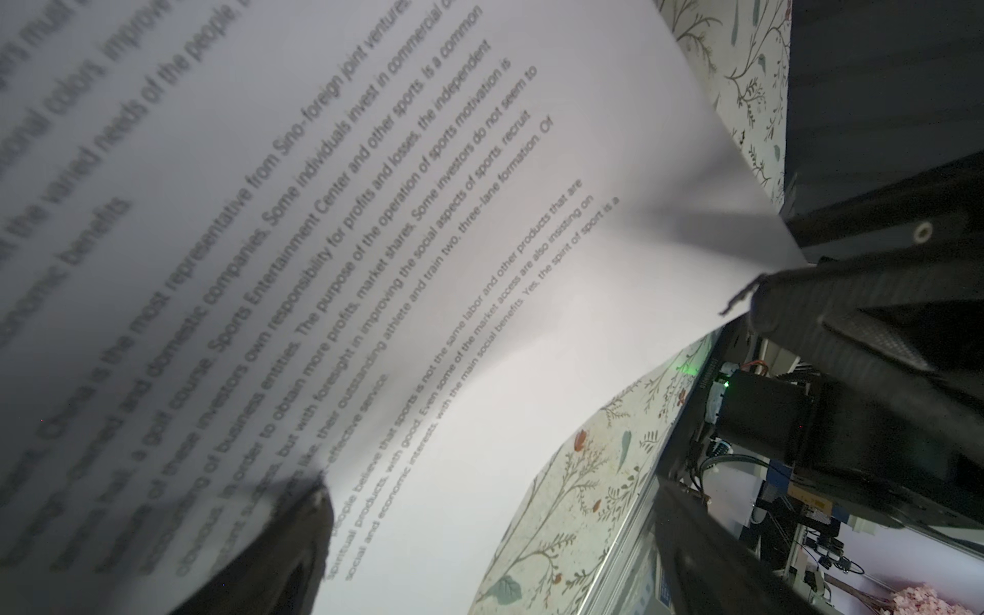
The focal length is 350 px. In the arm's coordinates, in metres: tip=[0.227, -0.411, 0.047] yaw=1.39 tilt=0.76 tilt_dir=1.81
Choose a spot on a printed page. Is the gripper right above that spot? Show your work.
Printed page: at (367, 229)
Spot straight below the gripper: (431, 456)
Error right in the picture ≈ -0.019 m
Error up in the picture ≈ 0.069 m
Picture right, in the arm's axes = (cos(yaw), sin(yaw)) = (cos(1.39), sin(1.39)) = (0.180, 0.984)
Picture up, in the arm's axes = (-sin(yaw), cos(yaw)) = (-0.984, 0.180)
Move = error right × picture right + error up × picture up = -0.019 × (0.180, 0.984) + 0.069 × (-0.984, 0.180) = (-0.071, -0.006) m
New position = tip + move = (0.227, -0.411) + (-0.071, -0.006) = (0.156, -0.417) m
Length of the move = √((-0.071)² + (-0.006)²) = 0.071 m
Lined up (within 0.02 m)? 0.071 ≥ 0.02, so no
